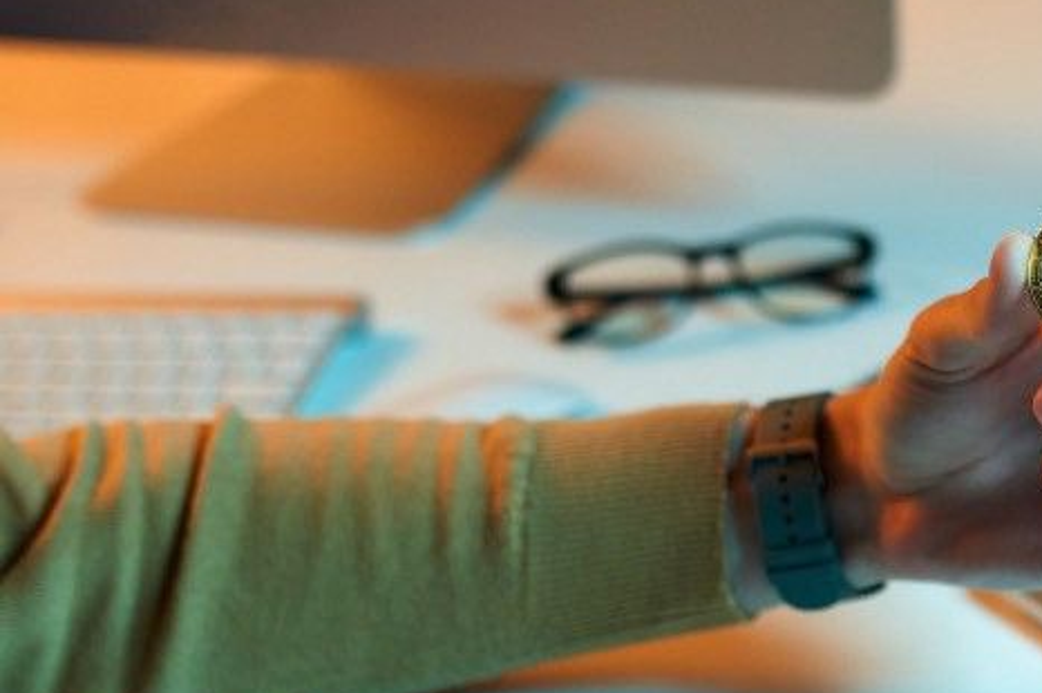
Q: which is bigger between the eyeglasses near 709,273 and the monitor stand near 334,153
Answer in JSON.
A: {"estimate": "monitor stand"}
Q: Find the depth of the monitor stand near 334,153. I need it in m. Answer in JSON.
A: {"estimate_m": 1.32}
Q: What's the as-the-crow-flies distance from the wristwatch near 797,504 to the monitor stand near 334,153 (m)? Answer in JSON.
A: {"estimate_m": 0.41}
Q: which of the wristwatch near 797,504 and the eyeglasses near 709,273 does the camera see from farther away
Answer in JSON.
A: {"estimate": "eyeglasses"}
